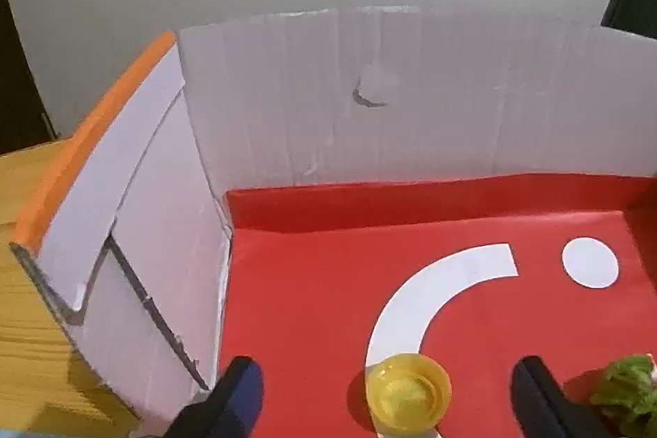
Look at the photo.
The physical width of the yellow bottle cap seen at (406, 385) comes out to 3.1cm.
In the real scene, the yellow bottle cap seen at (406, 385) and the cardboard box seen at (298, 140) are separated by 10.9cm, point to point.
